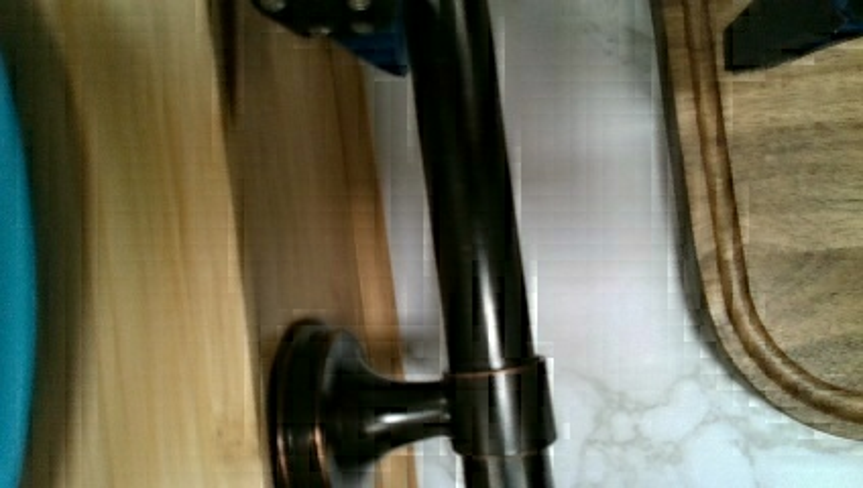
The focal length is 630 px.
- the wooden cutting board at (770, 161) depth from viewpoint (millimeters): 208
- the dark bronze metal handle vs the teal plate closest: teal plate
